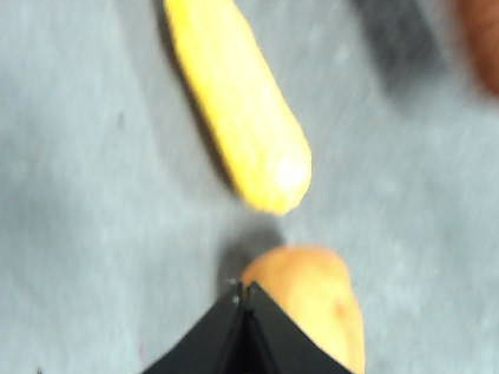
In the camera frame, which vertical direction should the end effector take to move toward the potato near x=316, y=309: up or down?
Down
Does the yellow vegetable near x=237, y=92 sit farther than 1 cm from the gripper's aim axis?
Yep
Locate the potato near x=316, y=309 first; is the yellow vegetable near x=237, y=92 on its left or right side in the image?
Left
